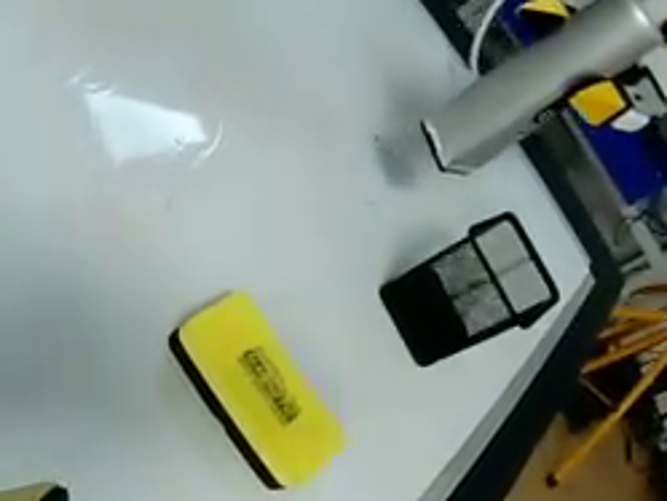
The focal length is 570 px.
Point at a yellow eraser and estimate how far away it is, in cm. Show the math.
Pixel: (229, 349)
Edge pixels: (201, 312), (314, 472)
Apparent size = sqrt((314 - 201)^2 + (472 - 312)^2) = 196 px
Physical size: about 10.8 cm
Depth = focal length * physical size / apparent size = 570 * 10.8 / 196 = 31.4 cm
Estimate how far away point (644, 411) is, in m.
2.375
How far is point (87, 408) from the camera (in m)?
0.247
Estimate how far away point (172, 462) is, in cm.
26.7
